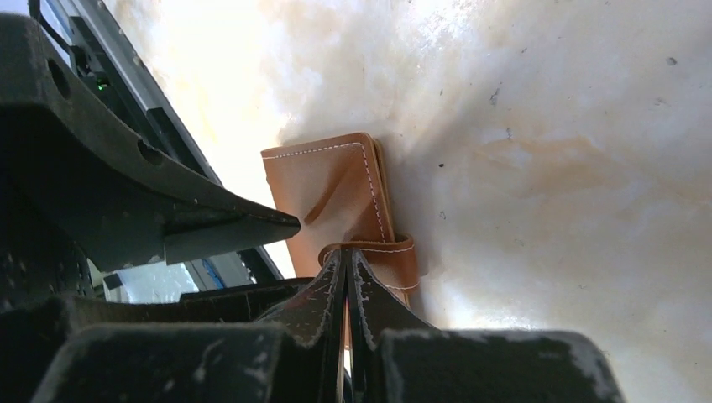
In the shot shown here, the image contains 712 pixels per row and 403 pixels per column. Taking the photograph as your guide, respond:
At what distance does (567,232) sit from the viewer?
0.11 meters

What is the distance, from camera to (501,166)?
0.373 feet

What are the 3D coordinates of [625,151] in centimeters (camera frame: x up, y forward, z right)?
(1.3, 9.0, 6.8)

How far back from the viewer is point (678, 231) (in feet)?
0.29

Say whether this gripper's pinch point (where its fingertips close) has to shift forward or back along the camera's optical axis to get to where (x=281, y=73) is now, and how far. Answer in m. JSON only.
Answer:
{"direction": "forward", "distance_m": 0.025}

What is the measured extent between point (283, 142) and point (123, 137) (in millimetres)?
105

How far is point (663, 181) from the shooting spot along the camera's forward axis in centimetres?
8.7

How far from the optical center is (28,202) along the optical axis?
0.08m

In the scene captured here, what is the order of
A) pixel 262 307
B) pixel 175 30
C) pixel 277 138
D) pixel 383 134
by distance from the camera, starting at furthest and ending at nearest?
pixel 175 30, pixel 277 138, pixel 383 134, pixel 262 307

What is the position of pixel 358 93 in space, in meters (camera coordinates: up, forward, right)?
(0.044, 0.145, 0.001)

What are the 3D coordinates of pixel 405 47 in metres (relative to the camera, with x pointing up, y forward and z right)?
(0.053, 0.124, 0.017)

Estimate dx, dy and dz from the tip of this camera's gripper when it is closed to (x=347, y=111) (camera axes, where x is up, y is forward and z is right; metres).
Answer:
(0.059, 0.003, 0.000)

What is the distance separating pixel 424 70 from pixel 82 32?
39.6 centimetres

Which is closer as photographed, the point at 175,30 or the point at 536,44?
the point at 536,44

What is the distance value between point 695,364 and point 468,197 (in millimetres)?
74

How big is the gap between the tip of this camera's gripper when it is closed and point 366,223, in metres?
0.01

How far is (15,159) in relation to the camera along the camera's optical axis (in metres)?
0.07

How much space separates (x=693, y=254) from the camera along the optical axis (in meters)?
0.09

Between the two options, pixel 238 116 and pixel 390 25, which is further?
pixel 238 116

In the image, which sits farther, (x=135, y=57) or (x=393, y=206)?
(x=135, y=57)

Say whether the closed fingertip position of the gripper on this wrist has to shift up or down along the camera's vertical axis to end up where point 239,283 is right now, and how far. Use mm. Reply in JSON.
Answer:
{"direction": "down", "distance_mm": 44}

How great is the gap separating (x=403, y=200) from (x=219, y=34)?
144 millimetres

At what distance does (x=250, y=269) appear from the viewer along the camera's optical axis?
0.28m

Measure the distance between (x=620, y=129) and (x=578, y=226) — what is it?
1.13 inches

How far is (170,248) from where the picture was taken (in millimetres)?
130

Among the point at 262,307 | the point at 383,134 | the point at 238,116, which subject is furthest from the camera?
the point at 238,116
